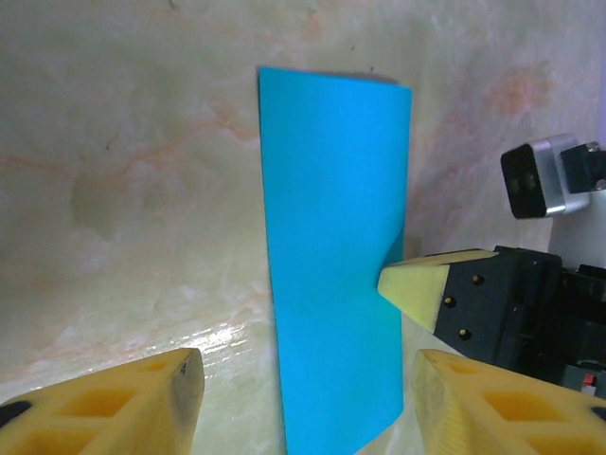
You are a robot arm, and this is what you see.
From the viewpoint of this photo, the paper at pixel (336, 237) is 18.8 centimeters away.
The distance between the lens and the spot at pixel (518, 342) is 18.1 centimeters.
The depth of the spot at pixel (289, 279) is 17.0 centimeters.
The distance between the lens and the spot at pixel (552, 360) is 16.5 centimeters.
The 3D distance between the spot at pixel (289, 279) and the paper at pixel (336, 237) comes to 3.5 centimeters.
The Euclidean distance from the spot at pixel (279, 20) to the spot at pixel (552, 360) measures 19.0 centimeters.
The spot at pixel (356, 435) is at a depth of 21.4 centimeters.
The camera sees the spot at pixel (279, 20) at a depth of 15.4 centimeters.
